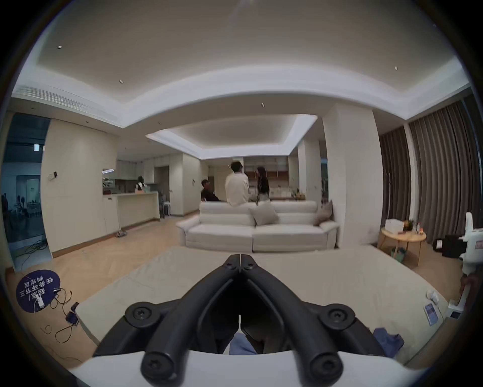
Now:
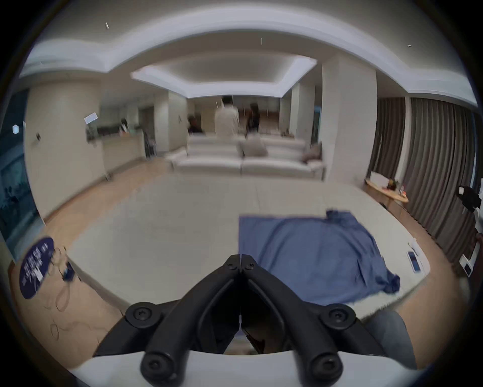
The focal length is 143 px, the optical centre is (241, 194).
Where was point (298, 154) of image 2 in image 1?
[310, 217]
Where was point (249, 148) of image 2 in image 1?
[260, 215]
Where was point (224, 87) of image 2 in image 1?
[234, 149]
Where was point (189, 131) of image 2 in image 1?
[202, 197]
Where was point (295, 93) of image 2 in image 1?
[301, 150]
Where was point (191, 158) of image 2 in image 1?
[204, 225]
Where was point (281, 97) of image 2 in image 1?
[288, 154]
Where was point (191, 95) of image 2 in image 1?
[204, 157]
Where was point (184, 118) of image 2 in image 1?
[197, 180]
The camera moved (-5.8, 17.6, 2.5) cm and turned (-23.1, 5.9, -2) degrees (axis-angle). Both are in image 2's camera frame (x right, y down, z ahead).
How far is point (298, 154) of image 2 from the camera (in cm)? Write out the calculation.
Same point in image 1: (310, 217)
Lens distortion: too large to triangulate
Depth by eye ≈ 245.0 cm
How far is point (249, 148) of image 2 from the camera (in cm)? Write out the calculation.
Same point in image 1: (260, 215)
Lens distortion: small
Without the rotation = (260, 215) rotated by (23.1, -5.9, 2) degrees = (246, 157)
Shift in y = 157 - 148 = 9 px, too small to triangulate
Depth by eye ≈ 244.0 cm
